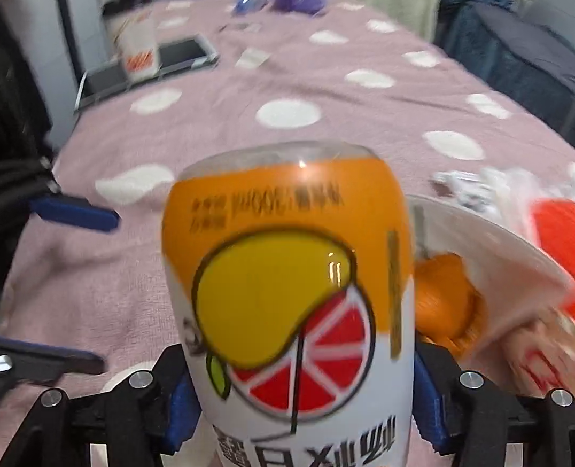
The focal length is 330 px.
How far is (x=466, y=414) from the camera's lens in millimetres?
64

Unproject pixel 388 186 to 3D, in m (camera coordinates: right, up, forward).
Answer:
(0.024, 0.011, 0.074)

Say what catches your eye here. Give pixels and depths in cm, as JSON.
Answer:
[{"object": "smooth plastic bottle", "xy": [290, 317], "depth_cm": 6.5}]

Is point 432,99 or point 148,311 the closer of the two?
point 148,311

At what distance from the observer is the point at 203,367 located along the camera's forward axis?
7.4 cm

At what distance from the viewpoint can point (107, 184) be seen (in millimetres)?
250

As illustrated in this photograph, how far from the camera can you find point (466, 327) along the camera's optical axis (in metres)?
0.144

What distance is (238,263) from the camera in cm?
6.6

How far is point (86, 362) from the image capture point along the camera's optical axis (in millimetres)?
116

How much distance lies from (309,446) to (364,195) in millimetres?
62

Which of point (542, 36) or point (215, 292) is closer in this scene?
point (215, 292)

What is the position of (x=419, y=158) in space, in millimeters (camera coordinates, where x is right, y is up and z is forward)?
(127, 73, 293)

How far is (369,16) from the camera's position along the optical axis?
0.693m

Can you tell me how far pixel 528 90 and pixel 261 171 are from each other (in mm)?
1107

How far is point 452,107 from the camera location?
37.7cm

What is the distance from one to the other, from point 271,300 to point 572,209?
170 mm

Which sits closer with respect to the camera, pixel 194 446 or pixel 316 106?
pixel 194 446

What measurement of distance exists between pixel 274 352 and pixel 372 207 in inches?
1.48
